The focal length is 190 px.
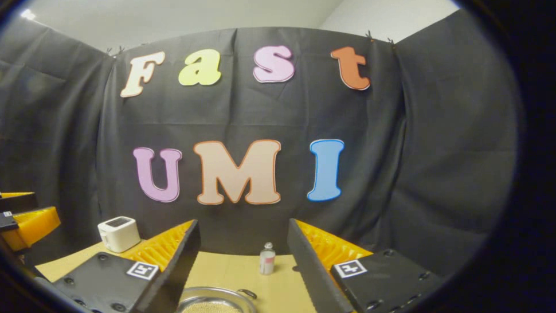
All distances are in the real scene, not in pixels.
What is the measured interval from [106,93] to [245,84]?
927 millimetres

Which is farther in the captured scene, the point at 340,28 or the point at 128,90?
the point at 340,28

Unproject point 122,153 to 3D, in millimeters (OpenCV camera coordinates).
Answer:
(-808, -4, 719)

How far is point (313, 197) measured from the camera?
821mm

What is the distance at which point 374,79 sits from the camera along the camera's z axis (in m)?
0.855

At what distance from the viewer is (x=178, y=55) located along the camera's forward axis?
2.503 feet

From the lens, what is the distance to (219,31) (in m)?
0.793

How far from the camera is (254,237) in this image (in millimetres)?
803

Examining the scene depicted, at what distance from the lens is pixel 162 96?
2.431 ft

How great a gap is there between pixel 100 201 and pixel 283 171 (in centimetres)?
111.5

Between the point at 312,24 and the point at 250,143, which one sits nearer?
the point at 250,143

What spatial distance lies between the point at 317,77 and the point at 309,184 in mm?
590

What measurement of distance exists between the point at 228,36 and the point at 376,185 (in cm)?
121.6

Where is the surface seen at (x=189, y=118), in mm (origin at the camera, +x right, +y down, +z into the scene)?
(-404, -195, 761)

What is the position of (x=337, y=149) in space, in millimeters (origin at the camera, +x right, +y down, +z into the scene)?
(282, -34, 832)

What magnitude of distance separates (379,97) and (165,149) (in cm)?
114.5

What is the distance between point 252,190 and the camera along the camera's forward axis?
2.569 ft

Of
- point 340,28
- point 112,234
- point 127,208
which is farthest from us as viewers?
point 340,28

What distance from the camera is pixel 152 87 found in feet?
2.411

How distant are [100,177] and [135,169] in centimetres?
33.6

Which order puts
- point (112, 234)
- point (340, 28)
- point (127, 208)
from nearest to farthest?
1. point (112, 234)
2. point (127, 208)
3. point (340, 28)

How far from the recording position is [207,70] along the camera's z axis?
2.571ft
